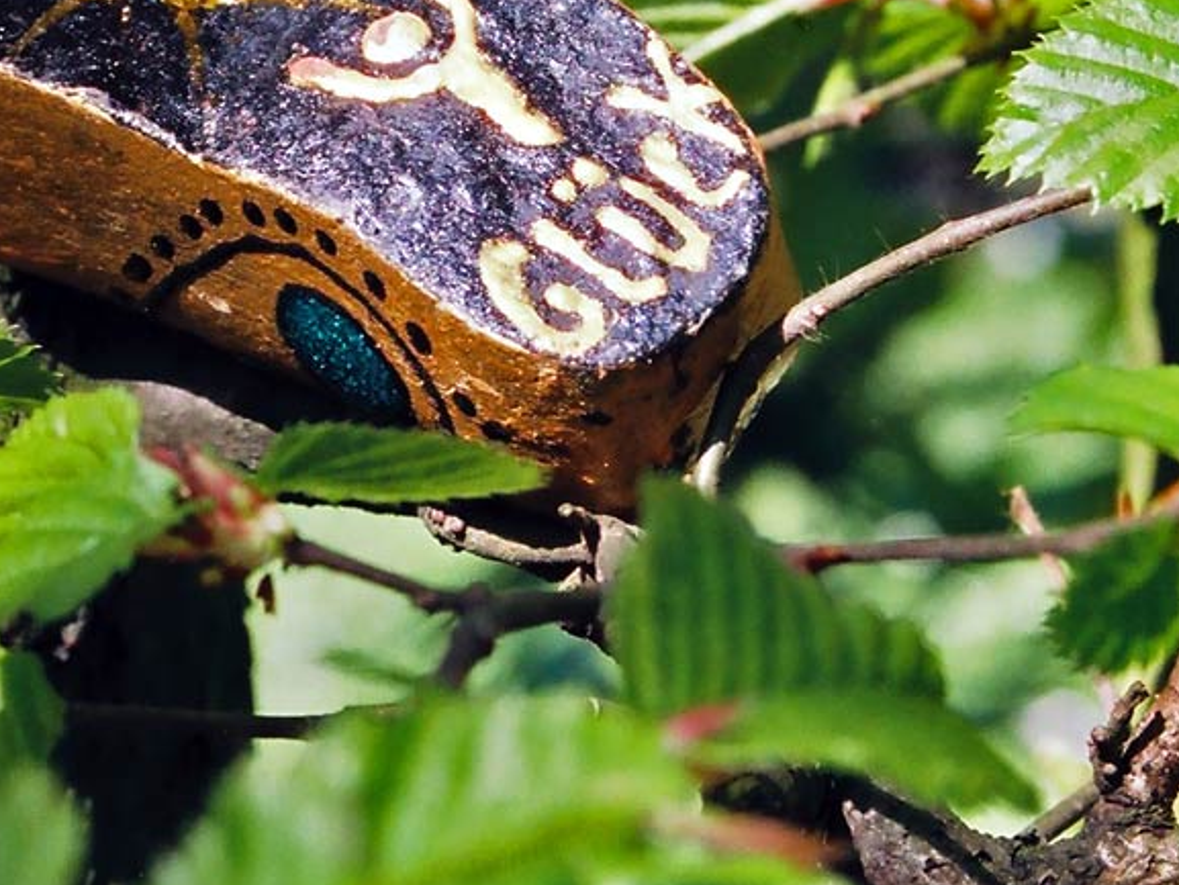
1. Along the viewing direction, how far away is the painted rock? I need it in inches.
10.0in
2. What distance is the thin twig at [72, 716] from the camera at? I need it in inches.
9.4in
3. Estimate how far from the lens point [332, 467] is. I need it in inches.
8.4in
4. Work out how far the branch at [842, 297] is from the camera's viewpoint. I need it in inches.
10.1in
